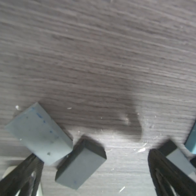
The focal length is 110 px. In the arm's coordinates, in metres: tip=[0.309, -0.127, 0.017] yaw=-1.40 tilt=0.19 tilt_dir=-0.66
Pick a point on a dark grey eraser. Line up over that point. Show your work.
Dark grey eraser: at (80, 164)
Where the gripper would land: (93, 156)
Error right in the image ≈ -0.012 m
Error up in the image ≈ -0.002 m
Image right, in the arm's axes = (cos(yaw), sin(yaw)) = (cos(-1.40), sin(-1.40)) = (0.170, -0.985)
Image up, in the arm's axes = (-sin(yaw), cos(yaw)) = (0.985, 0.170)
Move = error right * image right + error up * image up = -0.012 * (0.170, -0.985) + (-0.002) * (0.985, 0.170) = (-0.004, 0.011) m
New position = tip + move = (0.309, -0.127) + (-0.004, 0.011) = (0.305, -0.116) m
Length of the move = sqrt((-0.004)^2 + 0.011^2) = 0.012 m
Lined up before the move (within 0.02 m)? 0.012 < 0.02, so yes
